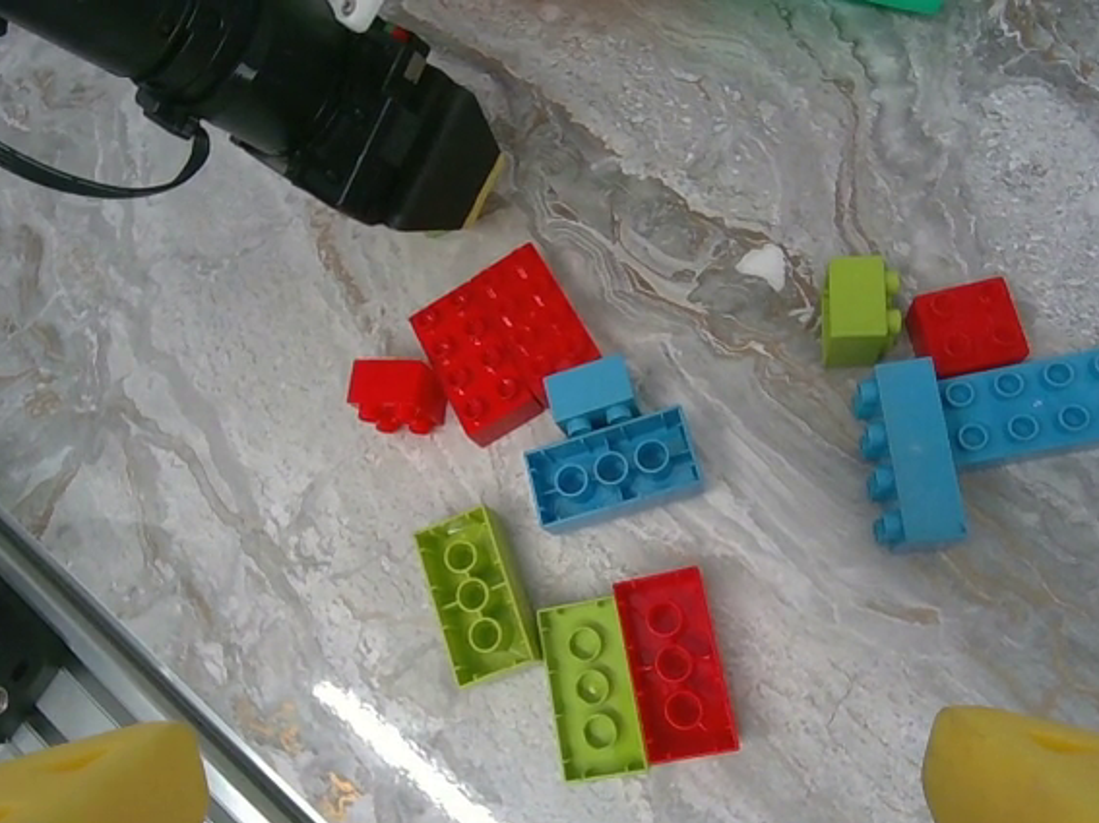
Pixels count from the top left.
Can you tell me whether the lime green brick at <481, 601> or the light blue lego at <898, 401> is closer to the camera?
The light blue lego sits closer.
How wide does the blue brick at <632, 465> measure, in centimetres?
Best guess: 3.4 cm.
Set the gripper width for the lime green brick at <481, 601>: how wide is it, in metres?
About 0.035 m.
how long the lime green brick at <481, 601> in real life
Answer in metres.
I'd guess 0.062 m.
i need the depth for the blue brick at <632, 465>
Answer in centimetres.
29.2 cm from the camera.
